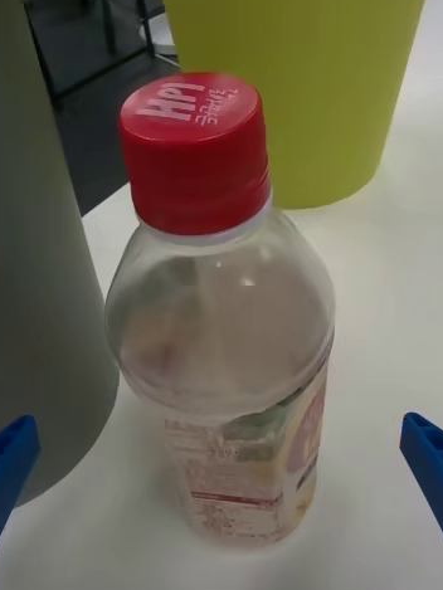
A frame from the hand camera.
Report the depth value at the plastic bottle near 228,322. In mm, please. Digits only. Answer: 120
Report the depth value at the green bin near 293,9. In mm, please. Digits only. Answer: 274
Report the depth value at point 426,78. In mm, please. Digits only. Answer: 522
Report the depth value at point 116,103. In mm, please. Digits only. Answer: 2071
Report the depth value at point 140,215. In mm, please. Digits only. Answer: 113
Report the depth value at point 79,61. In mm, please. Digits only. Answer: 2403
